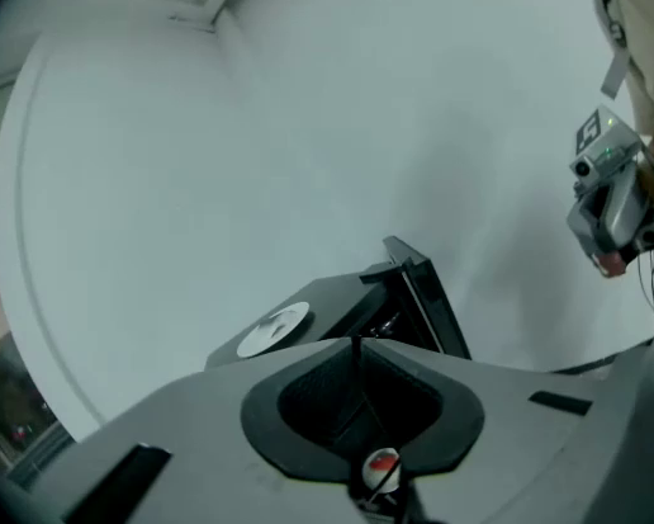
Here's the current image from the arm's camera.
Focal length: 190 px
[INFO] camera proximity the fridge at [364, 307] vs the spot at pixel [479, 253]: fridge at [364, 307]
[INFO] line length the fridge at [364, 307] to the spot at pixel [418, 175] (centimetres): 45.2
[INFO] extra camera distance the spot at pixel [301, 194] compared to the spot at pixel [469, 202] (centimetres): 27.5
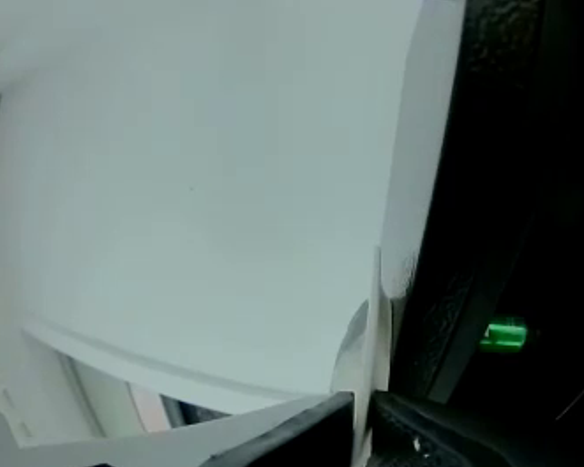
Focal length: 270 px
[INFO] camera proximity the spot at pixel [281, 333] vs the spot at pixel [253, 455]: spot at pixel [253, 455]
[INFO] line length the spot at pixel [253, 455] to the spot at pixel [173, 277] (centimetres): 60.7
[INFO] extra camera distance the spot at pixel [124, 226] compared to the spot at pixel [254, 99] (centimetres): 14.7
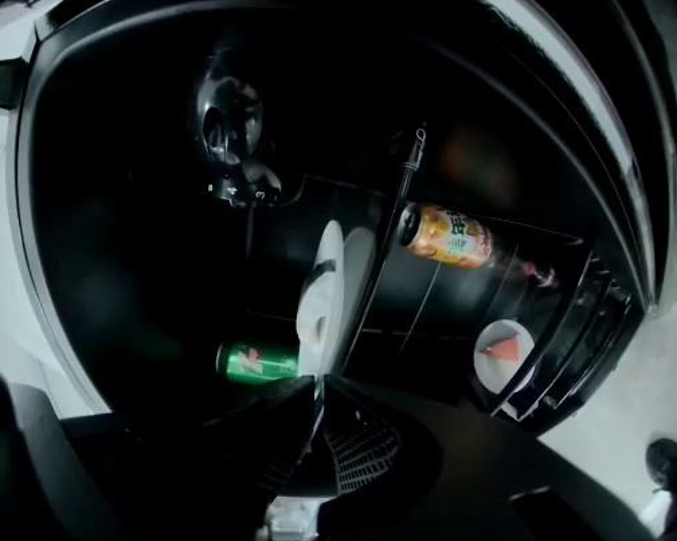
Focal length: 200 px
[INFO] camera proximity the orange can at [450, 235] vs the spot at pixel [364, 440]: spot at pixel [364, 440]
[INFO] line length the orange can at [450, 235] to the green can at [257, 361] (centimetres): 26.4
